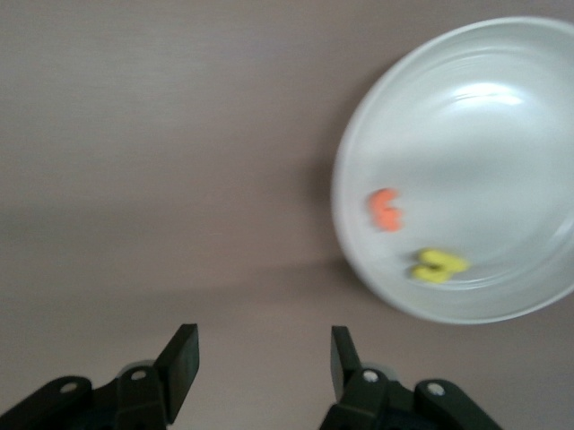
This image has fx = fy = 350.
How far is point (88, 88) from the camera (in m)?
0.24
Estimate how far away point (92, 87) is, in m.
0.24
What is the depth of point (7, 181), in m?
0.26
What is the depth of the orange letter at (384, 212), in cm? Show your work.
Real span: about 3.1 cm
Opposite edges: (380, 189), (388, 231)
Span in pixels = sqrt((388 - 380)^2 + (231 - 189)^2) = 43 px
Distance = focal length * real span / span in pixels = 350 * 3.1 / 43 = 25.2 cm
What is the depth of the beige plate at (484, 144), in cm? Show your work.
Real span: about 19.5 cm
Opposite edges: (452, 30), (452, 322)
Span in pixels = 322 - 30 = 292 px
Distance = focal length * real span / span in pixels = 350 * 19.5 / 292 = 23.4 cm
